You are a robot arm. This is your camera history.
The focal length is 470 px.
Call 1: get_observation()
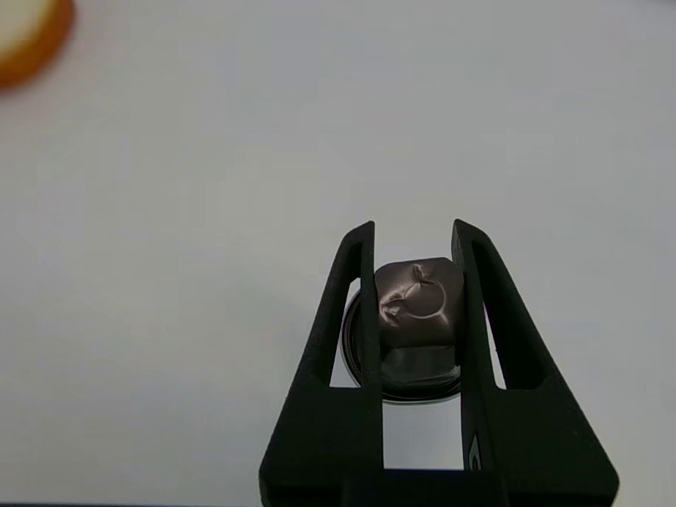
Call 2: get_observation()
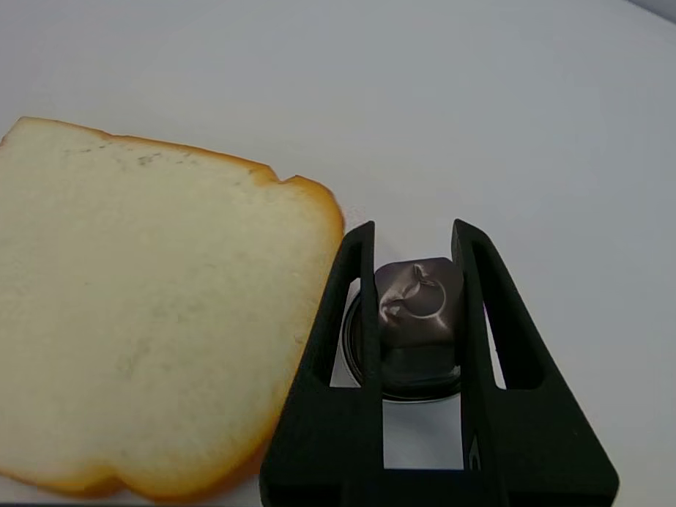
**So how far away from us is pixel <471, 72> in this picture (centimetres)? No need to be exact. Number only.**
23

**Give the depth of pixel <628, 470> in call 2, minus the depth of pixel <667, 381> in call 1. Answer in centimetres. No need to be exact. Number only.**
-4

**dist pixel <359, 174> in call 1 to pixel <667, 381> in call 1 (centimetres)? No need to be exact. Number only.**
15

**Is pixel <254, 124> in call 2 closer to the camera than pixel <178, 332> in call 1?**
No

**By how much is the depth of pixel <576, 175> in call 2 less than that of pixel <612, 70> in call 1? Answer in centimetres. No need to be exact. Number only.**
8

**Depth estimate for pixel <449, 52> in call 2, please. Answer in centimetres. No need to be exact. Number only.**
24

